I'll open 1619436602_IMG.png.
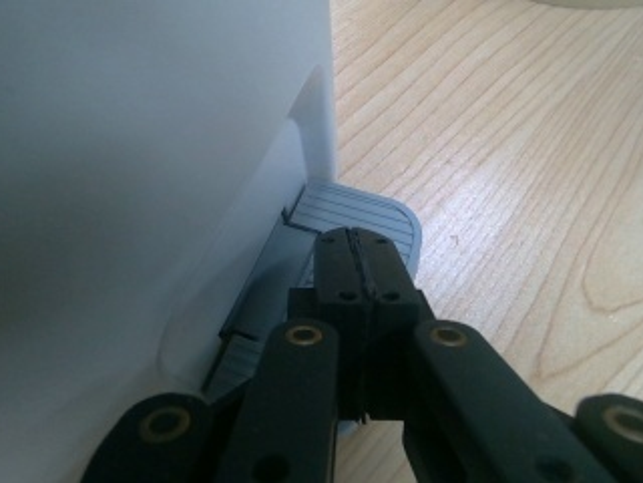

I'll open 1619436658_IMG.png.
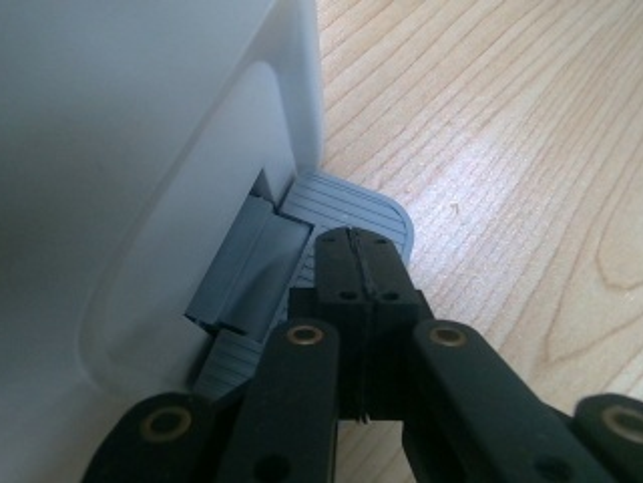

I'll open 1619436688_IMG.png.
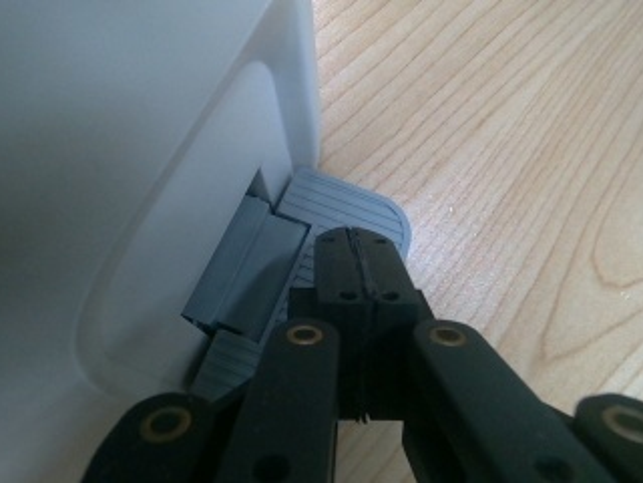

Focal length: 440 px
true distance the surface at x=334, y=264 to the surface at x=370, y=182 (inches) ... 2
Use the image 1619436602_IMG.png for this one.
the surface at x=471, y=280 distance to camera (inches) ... 6
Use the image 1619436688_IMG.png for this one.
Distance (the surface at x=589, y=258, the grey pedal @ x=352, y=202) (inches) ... 3
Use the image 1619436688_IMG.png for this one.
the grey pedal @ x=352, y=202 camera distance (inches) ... 4
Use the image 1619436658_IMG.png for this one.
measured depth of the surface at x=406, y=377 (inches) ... 3
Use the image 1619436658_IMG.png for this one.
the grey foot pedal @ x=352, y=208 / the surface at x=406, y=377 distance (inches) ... 2
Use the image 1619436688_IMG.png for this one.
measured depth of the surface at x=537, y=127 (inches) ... 6
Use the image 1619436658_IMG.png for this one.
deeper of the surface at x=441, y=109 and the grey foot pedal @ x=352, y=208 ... surface at x=441, y=109
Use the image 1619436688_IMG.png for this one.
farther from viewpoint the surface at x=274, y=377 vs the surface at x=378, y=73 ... surface at x=378, y=73
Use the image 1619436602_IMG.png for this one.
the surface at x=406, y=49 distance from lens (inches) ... 8
